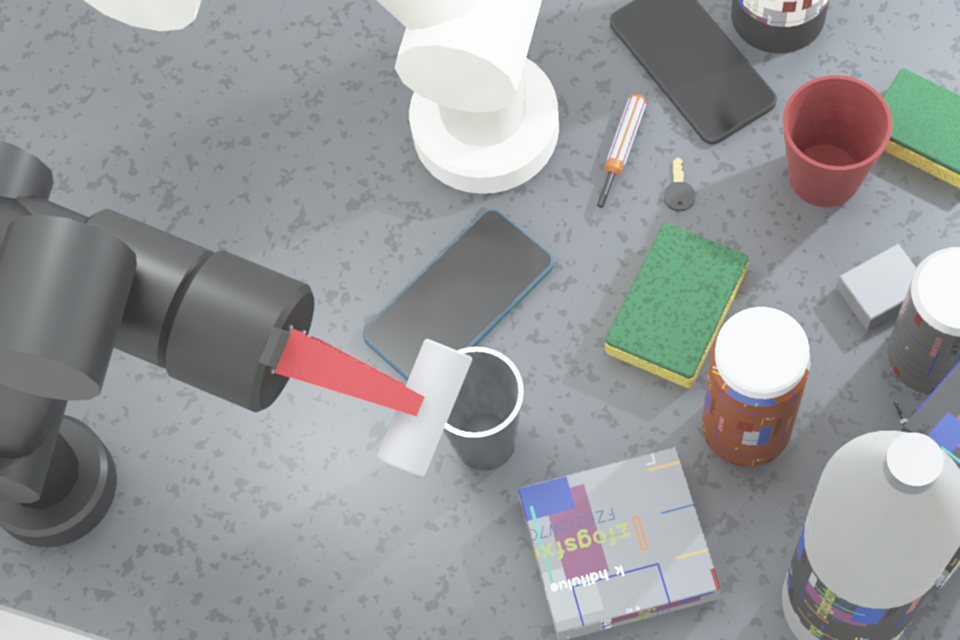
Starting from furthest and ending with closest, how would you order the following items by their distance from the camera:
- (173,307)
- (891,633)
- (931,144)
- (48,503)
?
1. (931,144)
2. (48,503)
3. (891,633)
4. (173,307)

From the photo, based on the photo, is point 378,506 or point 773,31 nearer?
point 378,506

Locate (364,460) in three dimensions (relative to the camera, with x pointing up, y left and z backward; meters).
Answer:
(-0.104, 0.085, -1.315)

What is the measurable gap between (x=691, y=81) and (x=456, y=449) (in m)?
0.36

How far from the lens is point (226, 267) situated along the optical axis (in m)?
1.00

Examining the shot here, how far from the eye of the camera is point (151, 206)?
1.41 metres

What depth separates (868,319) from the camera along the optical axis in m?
1.31

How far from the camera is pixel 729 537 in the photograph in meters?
1.27

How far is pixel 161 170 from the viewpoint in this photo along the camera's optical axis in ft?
4.66

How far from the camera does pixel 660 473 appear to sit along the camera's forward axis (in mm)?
1265

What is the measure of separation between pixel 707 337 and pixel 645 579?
7.44 inches

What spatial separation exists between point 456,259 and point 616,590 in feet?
0.95

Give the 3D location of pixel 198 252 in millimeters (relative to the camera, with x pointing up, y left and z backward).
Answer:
(38, 159, -1007)

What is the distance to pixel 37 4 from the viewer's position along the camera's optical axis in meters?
1.49

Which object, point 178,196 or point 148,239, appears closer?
point 148,239

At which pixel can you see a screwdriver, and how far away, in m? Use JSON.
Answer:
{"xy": [622, 142], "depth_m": 1.388}

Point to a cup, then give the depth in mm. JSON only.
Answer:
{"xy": [833, 137], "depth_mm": 1377}

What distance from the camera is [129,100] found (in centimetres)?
144.9

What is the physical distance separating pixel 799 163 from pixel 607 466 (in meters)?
0.27
